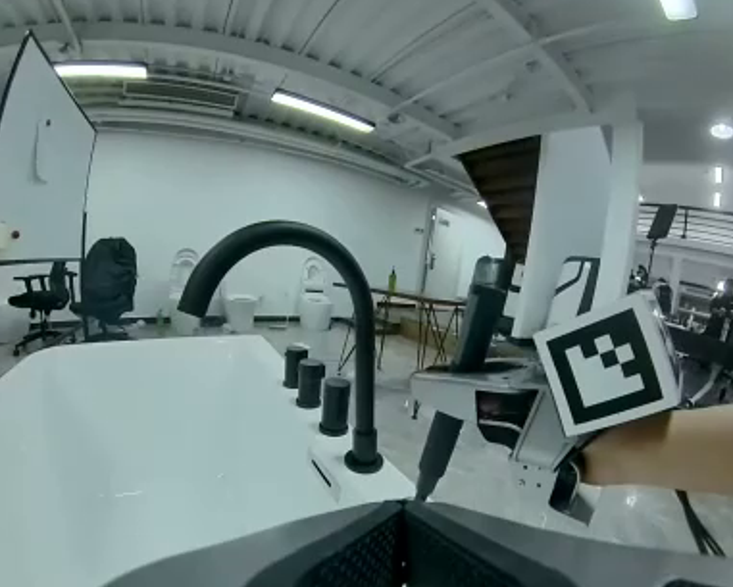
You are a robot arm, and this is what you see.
camera proximity the spot at pixel (335,172) vs the spot at pixel (626,149) - the spot at pixel (626,149)
camera distance the spot at pixel (439,239) minus the spot at pixel (347,102) - 182 centimeters
which nearer the spot at pixel (320,335) or the spot at pixel (562,127) - the spot at pixel (562,127)
the spot at pixel (510,133) depth (from camera) - 307 centimeters
